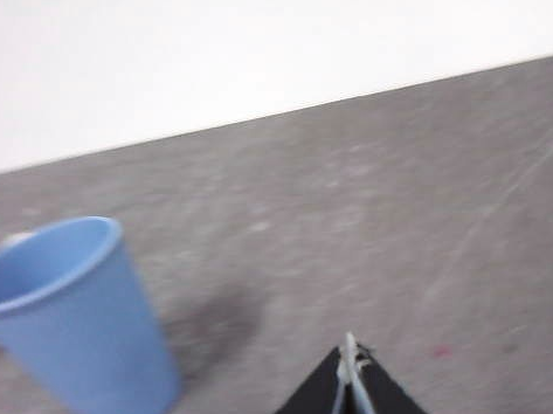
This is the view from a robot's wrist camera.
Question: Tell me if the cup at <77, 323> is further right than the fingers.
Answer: No.

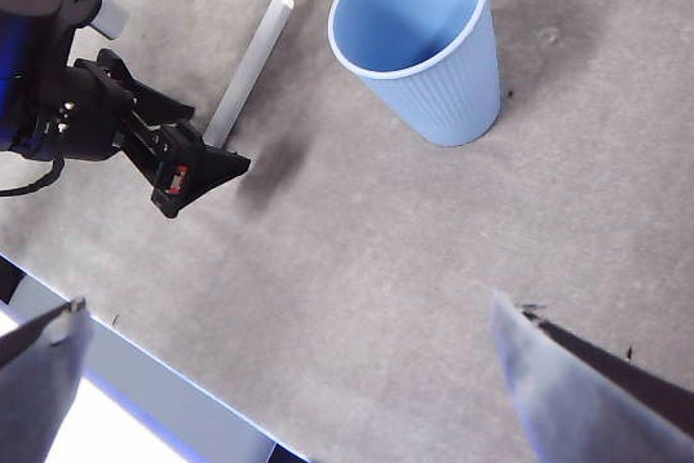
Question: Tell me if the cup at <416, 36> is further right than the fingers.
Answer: Yes.

